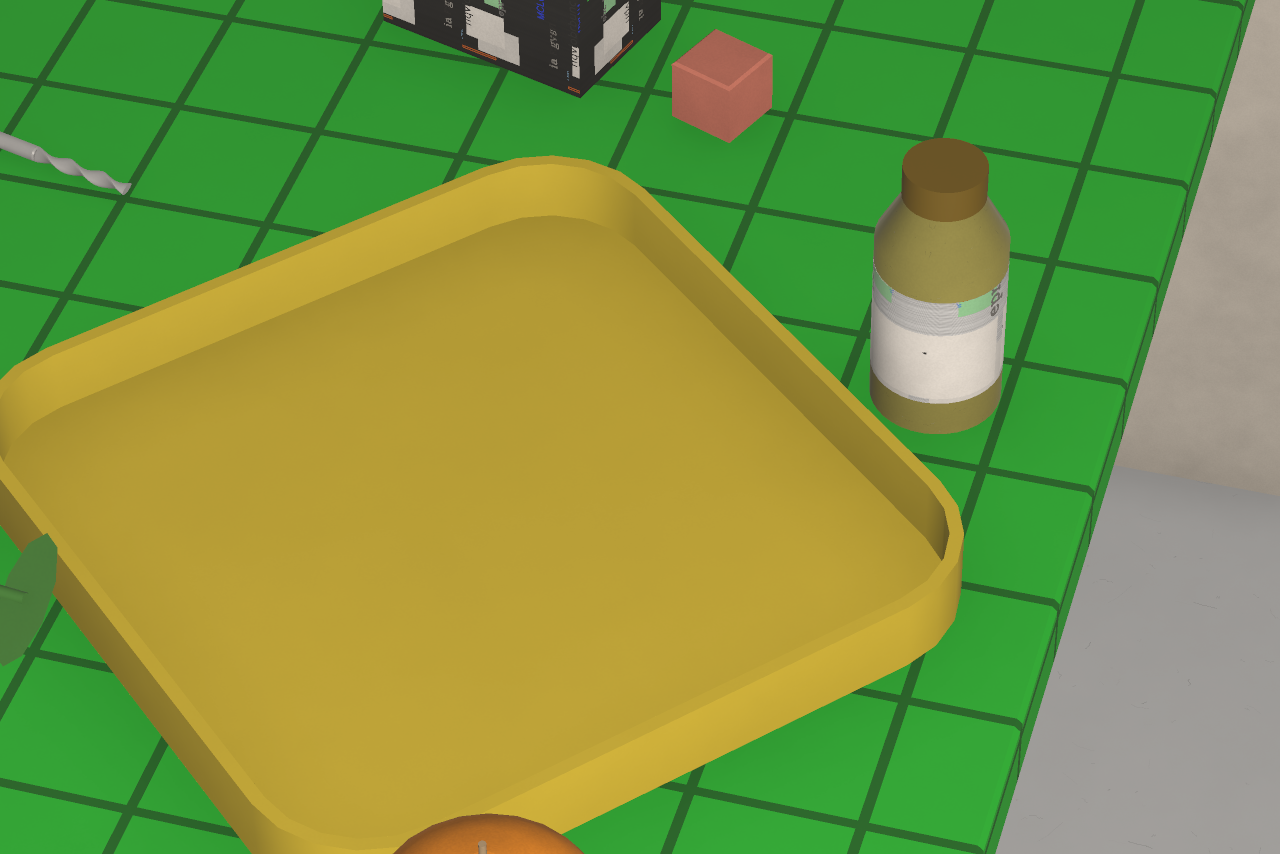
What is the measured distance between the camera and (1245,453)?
7.802 ft

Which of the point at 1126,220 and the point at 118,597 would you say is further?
the point at 1126,220

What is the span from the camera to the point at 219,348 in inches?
61.06

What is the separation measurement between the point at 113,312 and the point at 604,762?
312 millimetres

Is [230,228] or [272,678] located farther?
[230,228]

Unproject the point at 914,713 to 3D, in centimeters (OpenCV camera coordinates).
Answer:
(9.2, 9.6, 141.7)

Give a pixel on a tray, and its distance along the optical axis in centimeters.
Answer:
(471,515), 148.5 centimeters

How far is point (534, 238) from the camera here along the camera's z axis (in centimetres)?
159.4

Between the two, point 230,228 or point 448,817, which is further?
point 230,228

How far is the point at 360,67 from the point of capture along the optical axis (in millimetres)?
1676

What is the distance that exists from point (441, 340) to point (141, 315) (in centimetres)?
11.1

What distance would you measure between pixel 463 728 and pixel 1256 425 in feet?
3.40

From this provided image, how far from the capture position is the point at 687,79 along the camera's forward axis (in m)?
1.63

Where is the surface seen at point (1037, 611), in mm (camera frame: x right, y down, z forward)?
(136, 63, 1451)

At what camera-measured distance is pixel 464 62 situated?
5.504ft

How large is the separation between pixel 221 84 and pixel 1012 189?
31.5 centimetres

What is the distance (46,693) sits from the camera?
142.9 cm

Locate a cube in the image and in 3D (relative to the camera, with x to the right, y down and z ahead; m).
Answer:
[722,85], at (0.032, -0.131, 1.621)

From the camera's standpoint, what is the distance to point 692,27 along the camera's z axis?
1.69 meters
